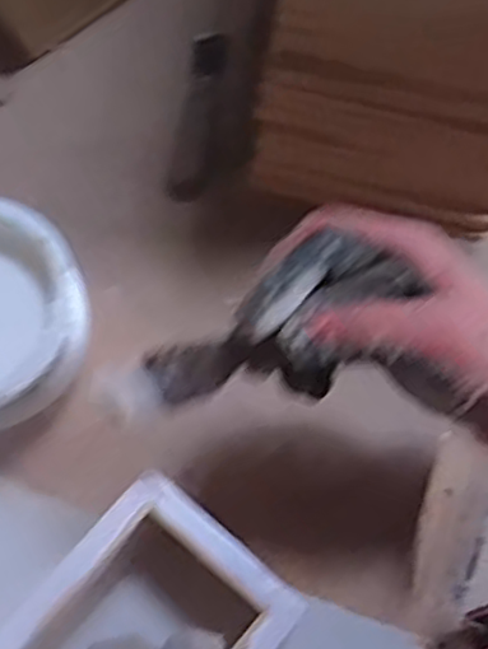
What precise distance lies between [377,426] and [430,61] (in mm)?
200

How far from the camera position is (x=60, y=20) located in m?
0.58

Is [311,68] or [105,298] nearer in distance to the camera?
[311,68]

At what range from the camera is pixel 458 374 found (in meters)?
0.32

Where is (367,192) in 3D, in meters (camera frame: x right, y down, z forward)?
(0.074, -0.079, 0.501)

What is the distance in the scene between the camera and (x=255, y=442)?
1.543 ft

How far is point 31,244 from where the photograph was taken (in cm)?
44.6

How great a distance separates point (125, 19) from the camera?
58.4cm

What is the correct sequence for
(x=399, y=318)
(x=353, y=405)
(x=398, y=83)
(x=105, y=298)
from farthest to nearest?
(x=105, y=298) > (x=353, y=405) > (x=398, y=83) > (x=399, y=318)

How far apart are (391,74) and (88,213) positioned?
23.5cm

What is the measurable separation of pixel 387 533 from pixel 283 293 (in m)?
0.21

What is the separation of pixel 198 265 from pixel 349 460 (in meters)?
0.15

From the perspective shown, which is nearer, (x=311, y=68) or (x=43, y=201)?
(x=311, y=68)

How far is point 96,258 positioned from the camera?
1.776 feet

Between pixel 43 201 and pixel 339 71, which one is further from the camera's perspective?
pixel 43 201

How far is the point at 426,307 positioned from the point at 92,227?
0.971ft

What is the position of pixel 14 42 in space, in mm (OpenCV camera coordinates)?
(-168, -204, 593)

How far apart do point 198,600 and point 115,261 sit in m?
0.23

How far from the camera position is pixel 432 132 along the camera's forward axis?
0.44 m

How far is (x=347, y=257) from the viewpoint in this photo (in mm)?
327

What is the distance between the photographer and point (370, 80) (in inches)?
16.41

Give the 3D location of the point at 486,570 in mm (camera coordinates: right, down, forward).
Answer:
(350, 359, 1170)

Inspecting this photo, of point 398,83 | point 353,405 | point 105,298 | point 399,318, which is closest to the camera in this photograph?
point 399,318
